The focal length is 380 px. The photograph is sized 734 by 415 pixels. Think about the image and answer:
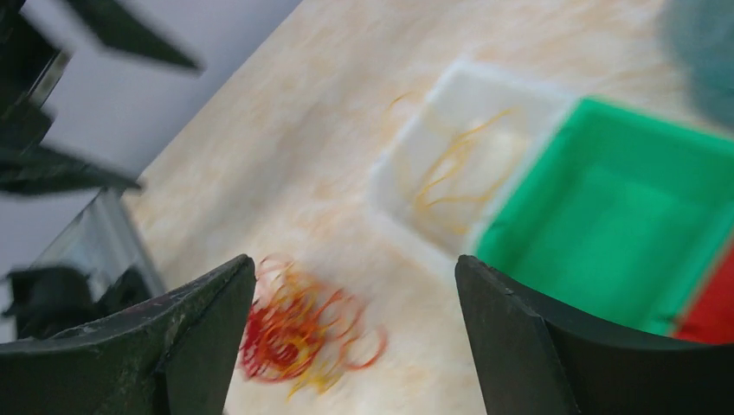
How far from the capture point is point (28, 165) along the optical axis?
0.194 metres

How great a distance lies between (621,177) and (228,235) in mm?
443

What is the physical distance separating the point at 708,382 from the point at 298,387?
37.7 centimetres

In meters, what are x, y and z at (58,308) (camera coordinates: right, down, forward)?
(-0.305, 0.097, 0.365)

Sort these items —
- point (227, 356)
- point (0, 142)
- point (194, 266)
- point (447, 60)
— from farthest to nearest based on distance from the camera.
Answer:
point (194, 266)
point (447, 60)
point (0, 142)
point (227, 356)

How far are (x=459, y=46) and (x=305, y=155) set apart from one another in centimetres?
23.6

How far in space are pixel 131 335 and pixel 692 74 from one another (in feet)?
1.498

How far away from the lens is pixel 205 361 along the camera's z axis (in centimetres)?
9.9

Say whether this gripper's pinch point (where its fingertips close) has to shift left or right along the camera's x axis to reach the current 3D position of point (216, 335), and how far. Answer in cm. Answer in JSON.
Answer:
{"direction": "left", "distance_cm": 3.9}

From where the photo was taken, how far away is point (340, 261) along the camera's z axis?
408 mm

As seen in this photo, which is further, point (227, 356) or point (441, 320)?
point (441, 320)

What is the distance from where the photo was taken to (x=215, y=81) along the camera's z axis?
67.1 cm

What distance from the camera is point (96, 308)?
40.9 cm

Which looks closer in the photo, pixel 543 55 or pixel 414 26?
pixel 543 55

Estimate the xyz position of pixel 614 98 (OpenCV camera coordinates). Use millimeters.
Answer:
(238, -107, 356)

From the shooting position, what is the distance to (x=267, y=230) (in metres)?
0.468

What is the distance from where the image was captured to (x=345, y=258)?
1.335 feet

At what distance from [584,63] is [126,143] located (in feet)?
2.254

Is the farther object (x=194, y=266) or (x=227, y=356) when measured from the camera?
(x=194, y=266)

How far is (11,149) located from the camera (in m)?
0.184

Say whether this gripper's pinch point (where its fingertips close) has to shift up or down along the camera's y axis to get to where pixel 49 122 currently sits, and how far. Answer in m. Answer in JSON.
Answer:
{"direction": "up", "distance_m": 0.077}

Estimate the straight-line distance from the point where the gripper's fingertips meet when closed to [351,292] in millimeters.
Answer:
248

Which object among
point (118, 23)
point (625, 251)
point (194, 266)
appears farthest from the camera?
point (194, 266)

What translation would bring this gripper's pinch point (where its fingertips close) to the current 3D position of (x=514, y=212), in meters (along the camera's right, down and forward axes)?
(0.112, -0.019, 0.125)

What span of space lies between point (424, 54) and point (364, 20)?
13.5cm

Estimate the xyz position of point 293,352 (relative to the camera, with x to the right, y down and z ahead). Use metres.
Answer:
(-0.067, 0.130, 0.341)

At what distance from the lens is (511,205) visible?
27.6cm
